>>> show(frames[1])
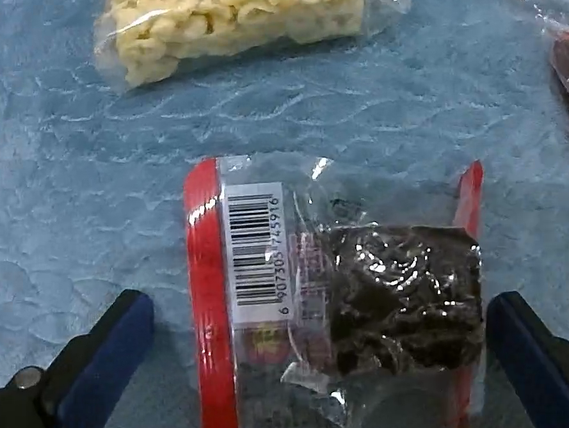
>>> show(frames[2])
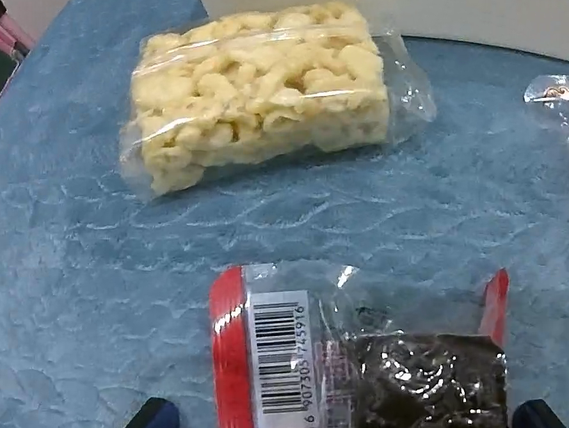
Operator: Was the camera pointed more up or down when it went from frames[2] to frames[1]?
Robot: Down.
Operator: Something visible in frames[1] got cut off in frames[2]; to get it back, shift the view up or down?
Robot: Down.
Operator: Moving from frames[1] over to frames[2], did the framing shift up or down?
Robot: Up.
